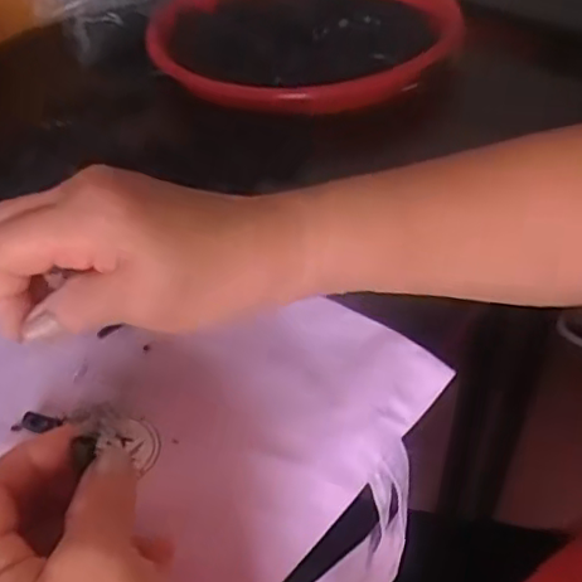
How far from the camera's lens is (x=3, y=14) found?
2.097 feet

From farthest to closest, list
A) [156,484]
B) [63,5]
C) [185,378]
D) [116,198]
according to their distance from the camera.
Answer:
[63,5]
[185,378]
[156,484]
[116,198]

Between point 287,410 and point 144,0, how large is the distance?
42.9cm

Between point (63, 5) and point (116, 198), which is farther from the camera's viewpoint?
point (63, 5)

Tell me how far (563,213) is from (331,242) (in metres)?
0.110

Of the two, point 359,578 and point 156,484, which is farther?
point 359,578

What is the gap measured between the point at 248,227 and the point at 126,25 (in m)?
0.404

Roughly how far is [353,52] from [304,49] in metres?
0.037

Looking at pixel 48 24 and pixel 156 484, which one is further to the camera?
pixel 48 24

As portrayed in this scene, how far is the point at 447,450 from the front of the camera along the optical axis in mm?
546

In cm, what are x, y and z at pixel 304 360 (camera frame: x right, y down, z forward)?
(0.6, 3.5, 37.0)

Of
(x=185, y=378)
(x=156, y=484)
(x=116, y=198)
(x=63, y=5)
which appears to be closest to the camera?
(x=116, y=198)

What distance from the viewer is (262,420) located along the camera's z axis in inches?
13.75

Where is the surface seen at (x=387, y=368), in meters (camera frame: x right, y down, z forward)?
(0.047, 0.038, 0.365)

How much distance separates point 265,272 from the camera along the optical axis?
0.297 m

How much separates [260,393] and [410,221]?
0.111 m

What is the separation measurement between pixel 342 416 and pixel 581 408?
0.241 metres

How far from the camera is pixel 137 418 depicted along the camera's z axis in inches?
13.81

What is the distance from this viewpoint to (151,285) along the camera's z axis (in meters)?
0.282

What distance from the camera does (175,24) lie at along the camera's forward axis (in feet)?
1.927

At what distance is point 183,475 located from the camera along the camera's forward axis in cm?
32.3

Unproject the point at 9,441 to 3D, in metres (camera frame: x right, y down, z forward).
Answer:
(-0.134, 0.072, 0.343)

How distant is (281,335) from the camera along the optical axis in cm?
38.1
